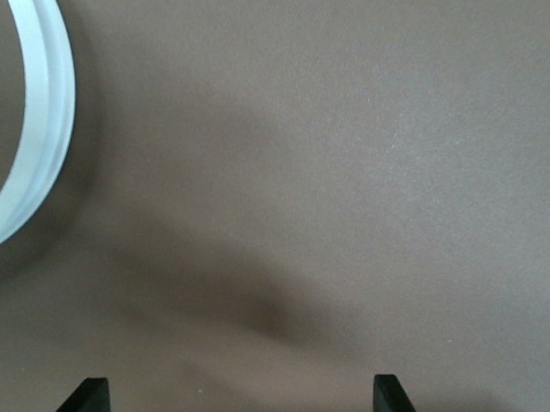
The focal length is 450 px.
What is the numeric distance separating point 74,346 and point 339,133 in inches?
5.73

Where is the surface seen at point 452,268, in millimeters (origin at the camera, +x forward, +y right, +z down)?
(197, 79, 28)

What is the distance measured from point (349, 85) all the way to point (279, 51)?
31 millimetres

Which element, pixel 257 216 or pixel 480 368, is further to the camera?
pixel 480 368

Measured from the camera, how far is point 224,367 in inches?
7.82

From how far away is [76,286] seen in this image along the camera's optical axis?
186 mm

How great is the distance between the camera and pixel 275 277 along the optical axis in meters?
0.192

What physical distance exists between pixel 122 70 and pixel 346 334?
0.474 feet

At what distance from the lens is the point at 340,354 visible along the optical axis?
0.201 metres

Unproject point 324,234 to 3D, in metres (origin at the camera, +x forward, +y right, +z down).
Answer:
(0.190, 0.021, 0.012)

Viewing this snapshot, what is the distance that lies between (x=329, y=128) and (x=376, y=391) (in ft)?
0.327

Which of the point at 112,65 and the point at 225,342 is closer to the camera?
the point at 112,65

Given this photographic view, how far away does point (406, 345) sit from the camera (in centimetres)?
20.3

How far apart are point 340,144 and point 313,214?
0.031 m

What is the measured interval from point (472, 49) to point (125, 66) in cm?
13.6

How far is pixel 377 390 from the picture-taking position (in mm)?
140

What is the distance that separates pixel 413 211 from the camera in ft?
0.625

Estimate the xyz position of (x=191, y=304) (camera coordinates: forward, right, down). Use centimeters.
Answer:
(19.2, -3.6, 4.2)

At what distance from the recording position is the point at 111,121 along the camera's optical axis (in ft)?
0.572

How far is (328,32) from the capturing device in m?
0.174

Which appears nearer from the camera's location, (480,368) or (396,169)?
(396,169)
